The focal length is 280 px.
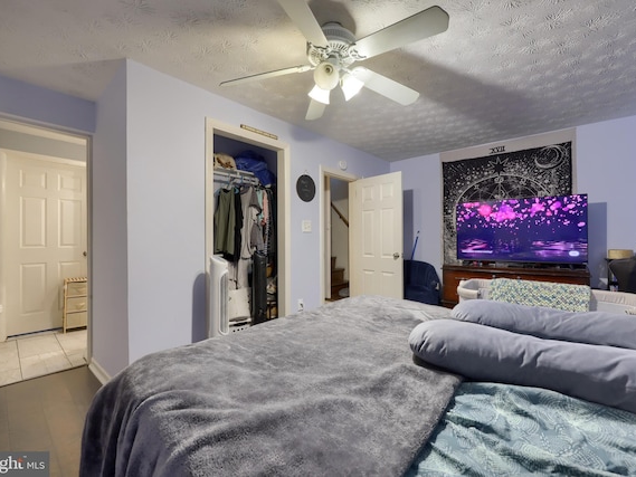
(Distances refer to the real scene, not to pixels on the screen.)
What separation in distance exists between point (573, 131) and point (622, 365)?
344cm

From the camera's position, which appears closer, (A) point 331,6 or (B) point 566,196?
(A) point 331,6

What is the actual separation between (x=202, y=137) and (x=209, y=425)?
216cm

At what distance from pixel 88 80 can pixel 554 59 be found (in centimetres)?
320

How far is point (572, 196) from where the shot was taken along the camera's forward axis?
2.76 metres

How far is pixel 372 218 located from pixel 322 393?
10.1 feet

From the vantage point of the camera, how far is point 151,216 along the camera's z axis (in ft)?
6.51

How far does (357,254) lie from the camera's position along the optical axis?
3843mm

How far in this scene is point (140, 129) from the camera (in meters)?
1.94

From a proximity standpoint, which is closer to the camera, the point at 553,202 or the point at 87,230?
the point at 87,230

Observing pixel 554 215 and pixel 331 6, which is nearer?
pixel 331 6

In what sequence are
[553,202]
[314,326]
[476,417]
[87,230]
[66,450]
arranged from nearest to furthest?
[476,417]
[314,326]
[66,450]
[87,230]
[553,202]

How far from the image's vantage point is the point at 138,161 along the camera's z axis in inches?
75.8

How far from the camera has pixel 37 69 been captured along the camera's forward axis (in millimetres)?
1983

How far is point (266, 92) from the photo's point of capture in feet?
7.53

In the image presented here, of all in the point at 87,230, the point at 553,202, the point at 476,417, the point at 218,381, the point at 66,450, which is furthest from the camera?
the point at 553,202

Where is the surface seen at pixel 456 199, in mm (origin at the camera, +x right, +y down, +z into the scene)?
(1868, -523, 3742)

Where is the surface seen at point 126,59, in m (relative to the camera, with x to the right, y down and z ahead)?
(-1.23, -1.16, 1.90)

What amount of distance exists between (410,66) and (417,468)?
2.17m

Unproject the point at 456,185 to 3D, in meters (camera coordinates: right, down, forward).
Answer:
(1.86, -0.70, 3.73)

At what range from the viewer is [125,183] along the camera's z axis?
1.89m

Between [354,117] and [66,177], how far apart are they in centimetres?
330

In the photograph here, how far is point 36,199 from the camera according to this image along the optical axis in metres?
3.19
